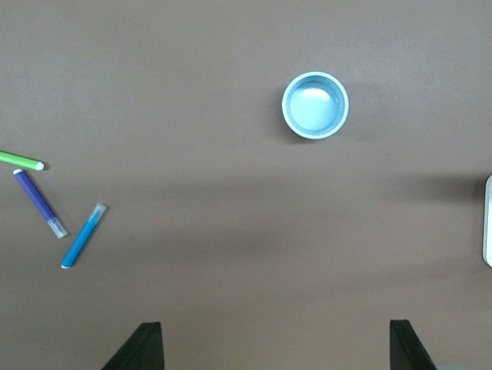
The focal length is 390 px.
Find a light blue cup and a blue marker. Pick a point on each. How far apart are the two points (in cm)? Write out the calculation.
Light blue cup: at (317, 105), depth ≈ 60.5 cm
Blue marker: at (84, 235), depth ≈ 65.0 cm
Offset across the image ≈ 44.7 cm
Depth offset = 65.0 - 60.5 = 4.5 cm
Distance = sqrt(offset across the image^2 + depth offset^2) = sqrt(44.7^2 + 4.5^2) = 44.9 cm
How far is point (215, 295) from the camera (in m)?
0.673
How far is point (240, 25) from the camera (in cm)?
59.6
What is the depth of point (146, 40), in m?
0.603
